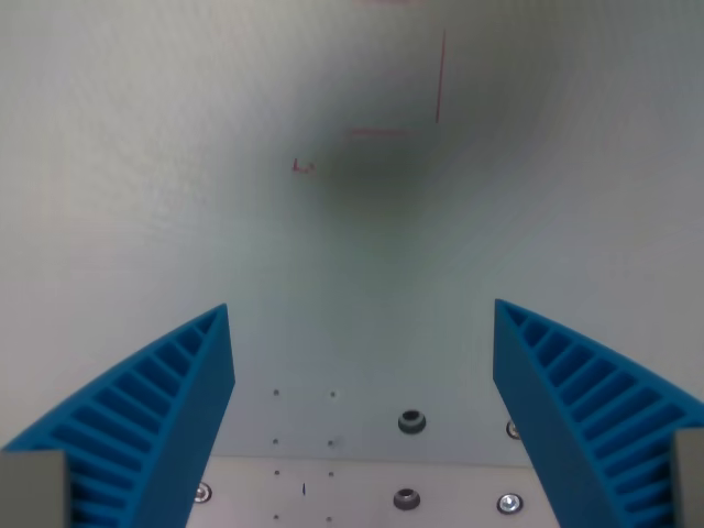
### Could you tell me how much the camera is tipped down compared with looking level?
71°

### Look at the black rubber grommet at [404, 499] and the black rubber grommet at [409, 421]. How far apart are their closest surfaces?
41 millimetres

